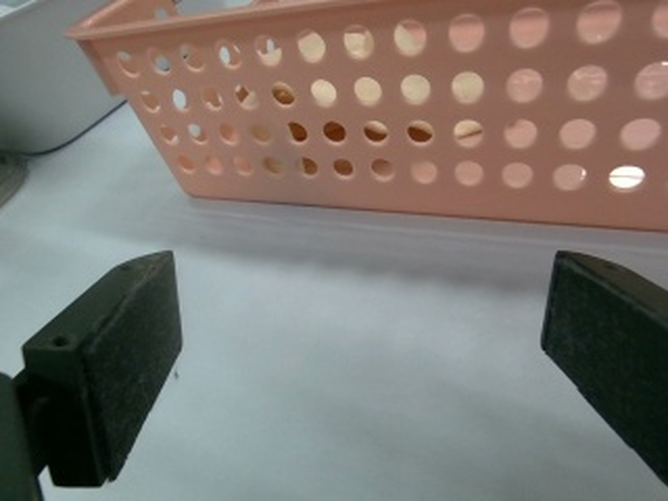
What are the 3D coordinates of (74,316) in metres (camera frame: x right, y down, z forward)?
(-0.040, 0.010, 0.069)

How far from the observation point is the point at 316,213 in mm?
188

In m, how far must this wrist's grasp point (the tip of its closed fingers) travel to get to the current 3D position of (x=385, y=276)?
0.046

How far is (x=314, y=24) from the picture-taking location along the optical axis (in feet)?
0.419

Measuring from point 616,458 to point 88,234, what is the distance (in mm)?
220

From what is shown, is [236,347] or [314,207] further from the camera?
[314,207]

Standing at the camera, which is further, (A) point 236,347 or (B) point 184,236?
(B) point 184,236

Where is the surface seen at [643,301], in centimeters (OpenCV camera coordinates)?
(4.9, 0.8, 7.2)

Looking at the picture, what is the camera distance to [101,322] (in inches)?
2.64

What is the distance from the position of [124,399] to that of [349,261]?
0.341 feet

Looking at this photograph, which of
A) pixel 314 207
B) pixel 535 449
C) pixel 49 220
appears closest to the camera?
pixel 535 449

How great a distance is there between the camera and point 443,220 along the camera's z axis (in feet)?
0.556

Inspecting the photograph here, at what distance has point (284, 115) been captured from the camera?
157 mm

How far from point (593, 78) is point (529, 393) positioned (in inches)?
3.24

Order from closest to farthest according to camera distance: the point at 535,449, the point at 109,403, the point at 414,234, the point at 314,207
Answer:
1. the point at 109,403
2. the point at 535,449
3. the point at 414,234
4. the point at 314,207

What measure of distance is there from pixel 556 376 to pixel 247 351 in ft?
0.297

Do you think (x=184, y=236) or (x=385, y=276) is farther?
(x=184, y=236)

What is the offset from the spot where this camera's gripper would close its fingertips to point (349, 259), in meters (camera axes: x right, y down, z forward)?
(-0.001, -0.003, 0.053)

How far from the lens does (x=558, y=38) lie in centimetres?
11.1

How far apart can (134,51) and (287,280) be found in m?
0.097

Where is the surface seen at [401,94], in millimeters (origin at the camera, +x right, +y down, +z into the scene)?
(20, -47, 137)

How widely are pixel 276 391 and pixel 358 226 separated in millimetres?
72

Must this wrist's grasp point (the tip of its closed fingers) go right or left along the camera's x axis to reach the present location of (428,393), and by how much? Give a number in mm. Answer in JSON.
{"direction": "right", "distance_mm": 19}

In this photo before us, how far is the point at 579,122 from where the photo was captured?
0.125 m

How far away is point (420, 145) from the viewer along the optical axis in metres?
0.148

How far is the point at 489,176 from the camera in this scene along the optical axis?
148mm

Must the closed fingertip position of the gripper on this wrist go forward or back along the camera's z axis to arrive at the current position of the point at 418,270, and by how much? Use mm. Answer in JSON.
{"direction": "forward", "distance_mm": 43}
